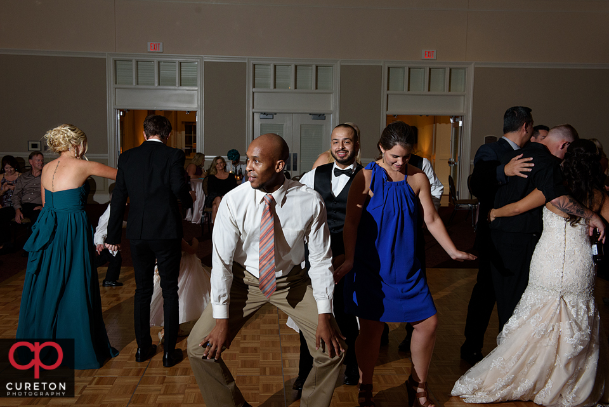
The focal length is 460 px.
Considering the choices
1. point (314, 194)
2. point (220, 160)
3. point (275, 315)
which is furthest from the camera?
point (220, 160)

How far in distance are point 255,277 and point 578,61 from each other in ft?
38.6

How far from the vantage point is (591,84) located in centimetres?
1097

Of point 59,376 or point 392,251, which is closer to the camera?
point 392,251

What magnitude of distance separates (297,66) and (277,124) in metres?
1.42

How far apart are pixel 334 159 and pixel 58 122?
9750 mm

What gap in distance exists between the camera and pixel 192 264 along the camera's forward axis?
334cm

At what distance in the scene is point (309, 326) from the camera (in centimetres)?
195

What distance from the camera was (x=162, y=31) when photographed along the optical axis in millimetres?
10328

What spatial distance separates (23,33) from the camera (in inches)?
400

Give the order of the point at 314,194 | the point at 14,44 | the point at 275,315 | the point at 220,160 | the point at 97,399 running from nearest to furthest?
the point at 314,194
the point at 97,399
the point at 275,315
the point at 220,160
the point at 14,44

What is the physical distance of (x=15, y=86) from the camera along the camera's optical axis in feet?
33.9

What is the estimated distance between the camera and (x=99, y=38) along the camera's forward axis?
1030 centimetres

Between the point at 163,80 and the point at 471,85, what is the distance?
7262 millimetres

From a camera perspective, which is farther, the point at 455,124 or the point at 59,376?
the point at 455,124

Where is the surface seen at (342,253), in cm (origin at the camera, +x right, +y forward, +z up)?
(22, 265, -29)

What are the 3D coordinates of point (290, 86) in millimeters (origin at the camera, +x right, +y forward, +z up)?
(-323, 10781, 2765)

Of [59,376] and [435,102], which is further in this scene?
[435,102]

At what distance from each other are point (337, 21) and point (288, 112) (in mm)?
2365

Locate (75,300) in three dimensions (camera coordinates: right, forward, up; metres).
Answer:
(-1.41, 2.80, -0.60)

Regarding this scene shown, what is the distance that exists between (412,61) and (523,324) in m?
9.35

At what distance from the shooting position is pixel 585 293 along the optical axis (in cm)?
237

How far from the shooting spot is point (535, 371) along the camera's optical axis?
7.70ft
